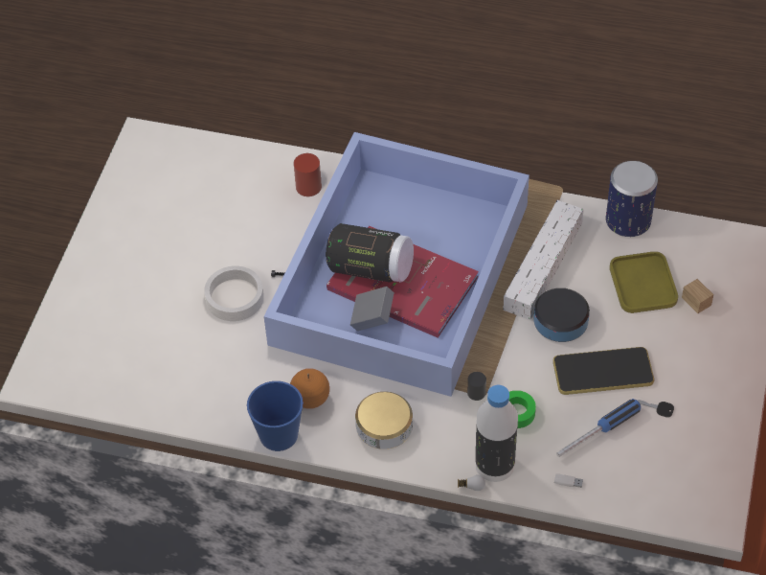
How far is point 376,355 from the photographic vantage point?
8.623 ft

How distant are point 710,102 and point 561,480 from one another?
74.41 inches

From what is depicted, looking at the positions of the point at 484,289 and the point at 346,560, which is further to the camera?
the point at 484,289

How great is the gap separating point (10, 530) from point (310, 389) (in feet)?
1.61

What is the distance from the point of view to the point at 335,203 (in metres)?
2.83

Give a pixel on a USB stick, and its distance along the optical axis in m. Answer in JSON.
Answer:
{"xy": [568, 480], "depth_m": 2.543}

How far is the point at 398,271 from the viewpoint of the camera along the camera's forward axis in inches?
106.86

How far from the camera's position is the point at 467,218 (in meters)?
2.86

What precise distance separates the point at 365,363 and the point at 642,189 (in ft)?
1.70

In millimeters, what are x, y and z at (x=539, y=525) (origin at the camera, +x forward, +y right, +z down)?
(3507, 314, 477)

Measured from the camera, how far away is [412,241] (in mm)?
2750

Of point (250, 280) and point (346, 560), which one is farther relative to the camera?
point (250, 280)

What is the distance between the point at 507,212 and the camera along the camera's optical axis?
2768 mm

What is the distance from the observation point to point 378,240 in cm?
271.8

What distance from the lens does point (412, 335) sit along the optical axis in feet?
8.90

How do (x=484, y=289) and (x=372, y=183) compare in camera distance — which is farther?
(x=372, y=183)

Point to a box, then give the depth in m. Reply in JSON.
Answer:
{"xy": [543, 259], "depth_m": 2.756}

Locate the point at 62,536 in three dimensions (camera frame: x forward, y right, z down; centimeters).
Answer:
(255.2, -46.8, 36.3)

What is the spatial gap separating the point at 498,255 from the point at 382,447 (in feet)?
1.21
